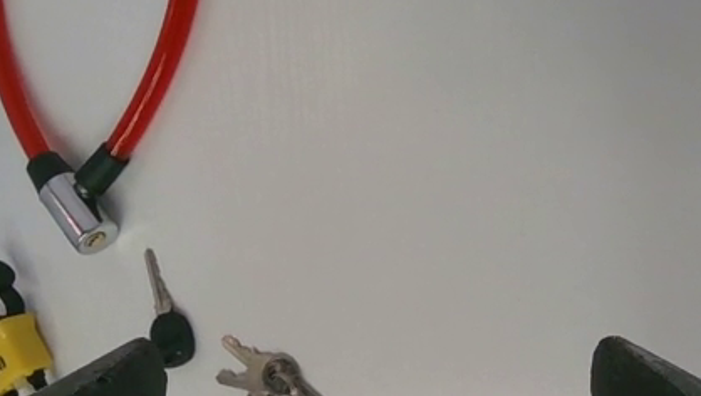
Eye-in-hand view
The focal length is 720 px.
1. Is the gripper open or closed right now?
The gripper is open.
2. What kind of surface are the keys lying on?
A plain, pale grey-white surface
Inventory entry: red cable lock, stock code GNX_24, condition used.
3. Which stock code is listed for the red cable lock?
GNX_24
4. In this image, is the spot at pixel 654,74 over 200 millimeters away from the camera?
yes
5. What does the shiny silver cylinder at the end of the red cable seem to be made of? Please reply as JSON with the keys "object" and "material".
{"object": "silver cylinder", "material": "metal"}
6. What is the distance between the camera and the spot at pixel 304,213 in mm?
332 millimeters
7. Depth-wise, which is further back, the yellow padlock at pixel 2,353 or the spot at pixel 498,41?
the yellow padlock at pixel 2,353
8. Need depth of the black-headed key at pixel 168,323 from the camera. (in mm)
370 millimeters
